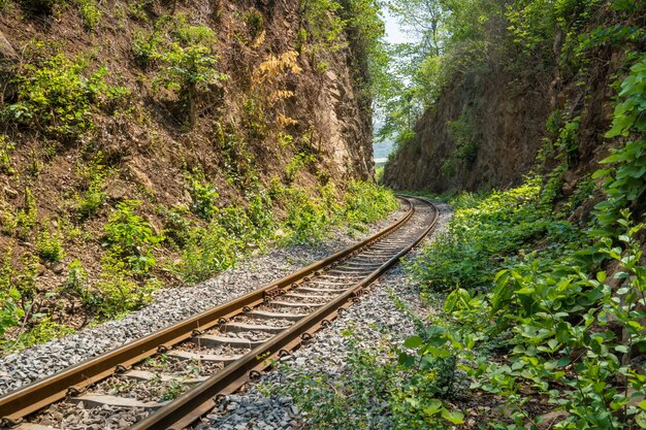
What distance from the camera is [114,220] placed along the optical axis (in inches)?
306

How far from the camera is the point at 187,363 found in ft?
15.2

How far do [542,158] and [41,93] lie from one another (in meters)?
11.8

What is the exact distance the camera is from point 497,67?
78.4 feet

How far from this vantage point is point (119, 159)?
28.6 feet

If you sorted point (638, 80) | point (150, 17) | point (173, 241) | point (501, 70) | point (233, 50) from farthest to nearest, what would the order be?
point (501, 70) → point (233, 50) → point (150, 17) → point (173, 241) → point (638, 80)

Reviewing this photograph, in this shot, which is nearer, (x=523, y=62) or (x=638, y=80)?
(x=638, y=80)

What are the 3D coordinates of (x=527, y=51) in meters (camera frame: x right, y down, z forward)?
(8.57, -6.87, 18.42)

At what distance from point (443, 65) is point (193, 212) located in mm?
26284

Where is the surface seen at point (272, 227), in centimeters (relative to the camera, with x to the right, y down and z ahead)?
(-135, 33, 1186)

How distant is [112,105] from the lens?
9.05 metres

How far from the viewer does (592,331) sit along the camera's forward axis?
141 inches

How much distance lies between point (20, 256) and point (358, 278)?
5.34 metres

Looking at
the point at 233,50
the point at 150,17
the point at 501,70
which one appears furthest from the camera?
the point at 501,70

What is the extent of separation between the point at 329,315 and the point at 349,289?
1.03 metres

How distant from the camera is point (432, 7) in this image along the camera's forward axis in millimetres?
43969

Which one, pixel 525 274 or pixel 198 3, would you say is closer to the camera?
pixel 525 274

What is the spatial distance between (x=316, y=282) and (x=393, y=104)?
3823 cm

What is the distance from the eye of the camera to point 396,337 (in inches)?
183

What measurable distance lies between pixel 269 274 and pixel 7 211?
4288mm

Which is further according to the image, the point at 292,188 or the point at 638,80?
the point at 292,188

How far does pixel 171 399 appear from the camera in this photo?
12.6 ft

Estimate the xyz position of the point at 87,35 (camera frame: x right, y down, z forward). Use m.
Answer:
(-5.00, -3.81, 9.34)
